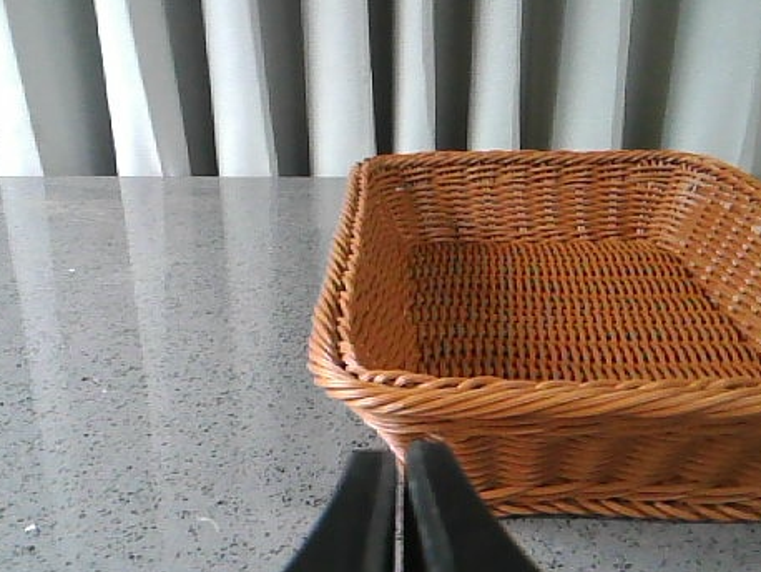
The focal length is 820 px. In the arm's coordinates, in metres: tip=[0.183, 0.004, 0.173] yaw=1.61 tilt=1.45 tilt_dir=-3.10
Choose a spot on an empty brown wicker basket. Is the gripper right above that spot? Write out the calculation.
Empty brown wicker basket: pixel (630, 308)
Spot straight below the gripper: below the picture
Gap right in the picture ≈ 0.134 m
Gap up in the picture ≈ 0.317 m
Picture right, in the arm's axes = (cos(yaw), sin(yaw)) = (cos(1.61), sin(1.61)) = (-0.039, 0.999)
Picture up, in the arm's axes = (-sin(yaw), cos(yaw)) = (-0.999, -0.039)
Move = gap right · picture right + gap up · picture up = 0.134 · (-0.039, 0.999) + 0.317 · (-0.999, -0.039) = (-0.322, 0.122) m
Target = tip + move = (0.183, 0.004) + (-0.322, 0.122) = (-0.139, 0.126) m
Distance to move = √((-0.322)² + 0.122²) = 0.344 m
Lined up (within 0.02 m)? 0.344 ≥ 0.02, so no
